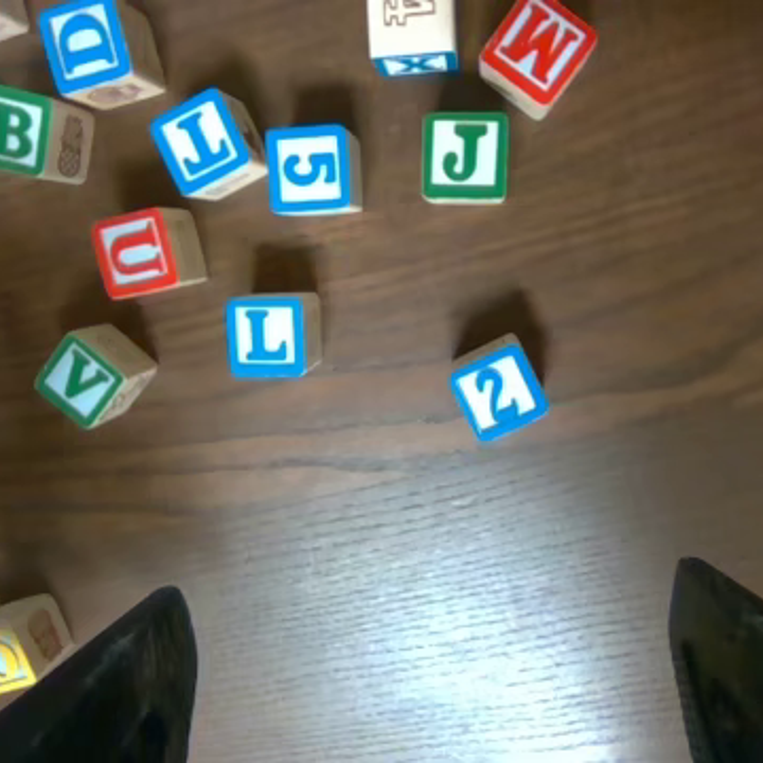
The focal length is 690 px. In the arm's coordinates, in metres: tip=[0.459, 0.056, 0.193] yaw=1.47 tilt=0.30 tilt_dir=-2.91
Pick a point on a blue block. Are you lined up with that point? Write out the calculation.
Blue block: pixel (494, 384)
Spot straight below the gripper: (458, 407)
Gap right in the picture ≈ 0.013 m
Gap up in the picture ≈ 0.009 m
Picture right, in the arm's axes = (cos(yaw), sin(yaw)) = (cos(1.47), sin(1.47)) = (0.101, 0.995)
Picture up, in the arm's axes = (-sin(yaw), cos(yaw)) = (-0.995, 0.101)
Move = gap right · picture right + gap up · picture up = 0.013 · (0.101, 0.995) + 0.009 · (-0.995, 0.101) = (-0.008, 0.014) m
New position = tip + move = (0.459, 0.056) + (-0.008, 0.014) = (0.451, 0.070) m
Length of the move = √((-0.008)² + 0.014²) = 0.016 m
Lined up (within 0.02 m)? 0.016 < 0.02, so yes
